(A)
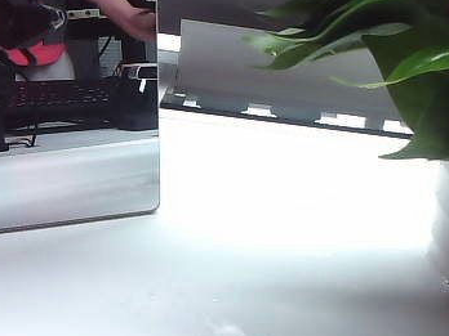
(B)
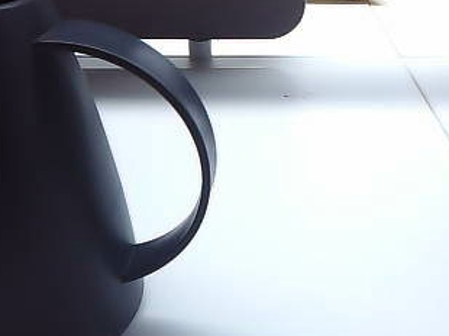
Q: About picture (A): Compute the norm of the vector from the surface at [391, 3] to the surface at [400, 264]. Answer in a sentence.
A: A straight line from the surface at [391, 3] to the surface at [400, 264] would be 19.2 centimetres long.
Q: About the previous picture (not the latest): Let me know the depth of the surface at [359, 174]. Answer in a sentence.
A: Relative to the camera, the surface at [359, 174] sits at a depth of 46.3 centimetres.
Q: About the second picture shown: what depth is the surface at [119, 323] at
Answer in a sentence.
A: The surface at [119, 323] lies at roughly 32.0 centimetres from the camera.
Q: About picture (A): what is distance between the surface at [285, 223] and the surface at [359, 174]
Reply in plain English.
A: Straight-line distance, the surface at [285, 223] to the surface at [359, 174]: 9.4 centimetres.
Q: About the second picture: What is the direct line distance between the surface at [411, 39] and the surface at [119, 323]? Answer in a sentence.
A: A string stretched from the surface at [411, 39] to the surface at [119, 323] would measure 50.6 centimetres.
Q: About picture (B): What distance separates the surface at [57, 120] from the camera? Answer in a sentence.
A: The z-distance from the camera to the surface at [57, 120] is 26.0 centimetres.
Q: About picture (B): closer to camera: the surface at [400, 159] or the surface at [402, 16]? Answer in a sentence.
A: Of the surface at [400, 159] and the surface at [402, 16], the shallower in depth is the surface at [400, 159].
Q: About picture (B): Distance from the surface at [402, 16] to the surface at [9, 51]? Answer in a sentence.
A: The surface at [9, 51] and the surface at [402, 16] sit about 62.2 centimetres from each other.
